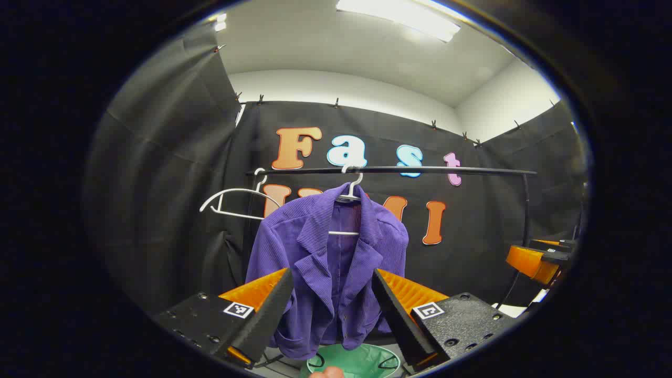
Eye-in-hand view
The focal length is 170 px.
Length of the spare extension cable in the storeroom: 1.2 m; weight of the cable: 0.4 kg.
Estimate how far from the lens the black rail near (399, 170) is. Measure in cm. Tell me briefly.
Estimated at 38.0 cm.

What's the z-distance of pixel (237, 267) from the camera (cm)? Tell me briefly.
76.8 cm from the camera.

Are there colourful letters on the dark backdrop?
Yes, there are

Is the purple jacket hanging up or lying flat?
Hanging up

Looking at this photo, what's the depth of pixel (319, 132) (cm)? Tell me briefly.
Somewhere near 100.8 cm.

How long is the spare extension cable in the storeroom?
1.2 m

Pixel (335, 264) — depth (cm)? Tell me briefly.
39.3 cm, roughly.

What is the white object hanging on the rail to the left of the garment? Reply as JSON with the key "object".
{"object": "clothes hanger"}

